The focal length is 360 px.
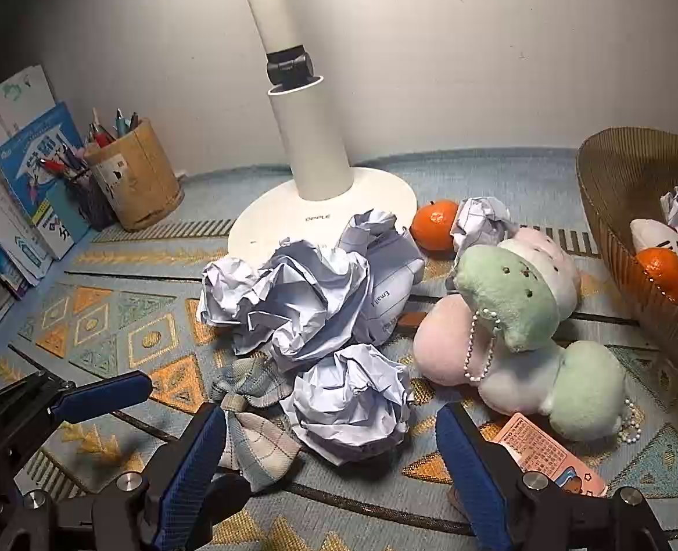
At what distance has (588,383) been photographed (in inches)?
4.84

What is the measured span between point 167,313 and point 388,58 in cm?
28.5

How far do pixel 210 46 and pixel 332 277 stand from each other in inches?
12.21

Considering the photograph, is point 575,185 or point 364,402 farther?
point 575,185

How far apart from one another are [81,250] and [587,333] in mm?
584

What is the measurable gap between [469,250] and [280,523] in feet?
0.497

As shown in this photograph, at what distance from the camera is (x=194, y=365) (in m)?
0.219

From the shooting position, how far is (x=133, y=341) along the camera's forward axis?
252mm

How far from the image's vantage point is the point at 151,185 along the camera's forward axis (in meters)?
0.375

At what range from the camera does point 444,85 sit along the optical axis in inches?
10.68

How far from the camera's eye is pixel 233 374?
18.9cm

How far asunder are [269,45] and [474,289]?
0.225m

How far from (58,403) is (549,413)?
236mm

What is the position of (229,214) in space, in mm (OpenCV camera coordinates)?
(-114, -66, 360)

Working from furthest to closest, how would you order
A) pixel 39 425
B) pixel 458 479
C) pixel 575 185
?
pixel 575 185
pixel 39 425
pixel 458 479

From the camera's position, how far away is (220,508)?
0.104 m

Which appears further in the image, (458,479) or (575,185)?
(575,185)

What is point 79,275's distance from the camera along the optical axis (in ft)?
1.210

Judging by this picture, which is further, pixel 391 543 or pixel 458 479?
pixel 391 543

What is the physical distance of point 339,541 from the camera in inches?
4.93

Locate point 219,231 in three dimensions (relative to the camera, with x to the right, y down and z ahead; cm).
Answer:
(-11.7, -4.6, 33.9)

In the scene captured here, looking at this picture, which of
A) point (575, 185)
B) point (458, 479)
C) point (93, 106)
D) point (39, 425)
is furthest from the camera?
point (93, 106)

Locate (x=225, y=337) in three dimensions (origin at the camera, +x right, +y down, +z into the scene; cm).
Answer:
(-7.7, 4.1, 23.2)
